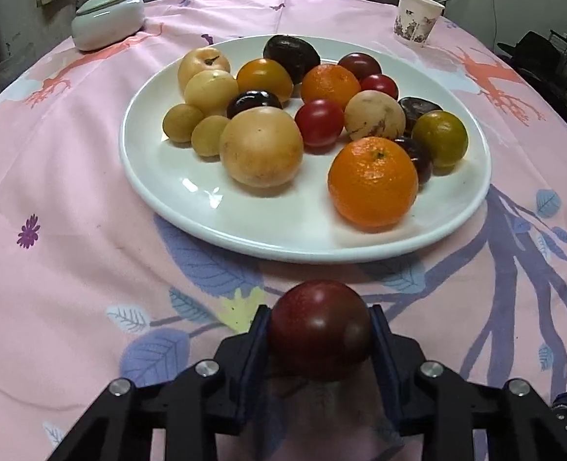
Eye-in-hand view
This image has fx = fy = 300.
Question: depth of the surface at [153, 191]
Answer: approx. 133 mm

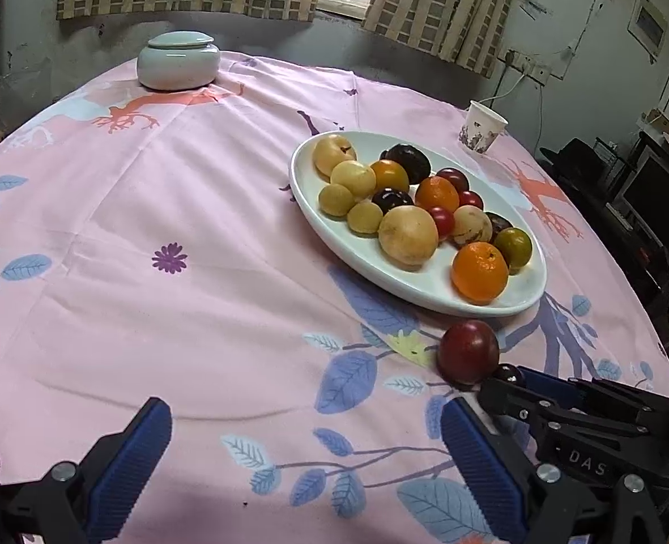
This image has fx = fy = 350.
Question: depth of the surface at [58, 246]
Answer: approx. 192 mm

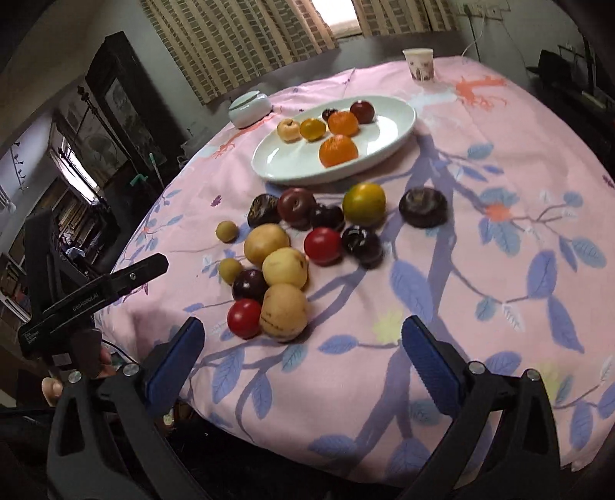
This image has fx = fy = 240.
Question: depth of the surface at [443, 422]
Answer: approx. 86 mm

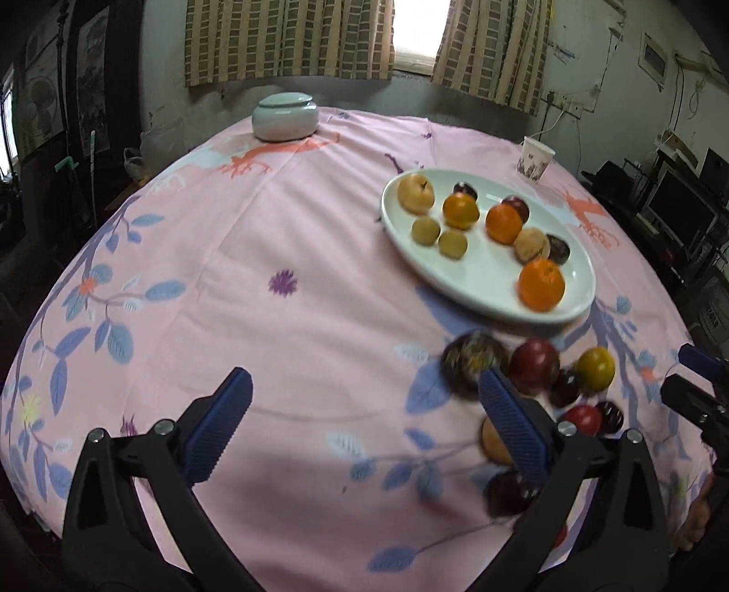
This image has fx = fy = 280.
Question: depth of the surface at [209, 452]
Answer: approx. 67 mm

